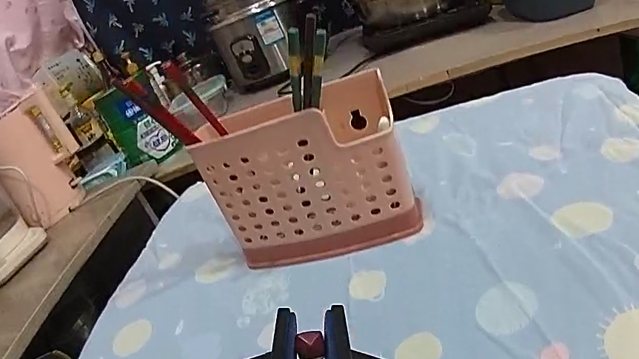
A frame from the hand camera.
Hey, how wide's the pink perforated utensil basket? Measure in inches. 7.1
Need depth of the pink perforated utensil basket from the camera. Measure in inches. 16.0
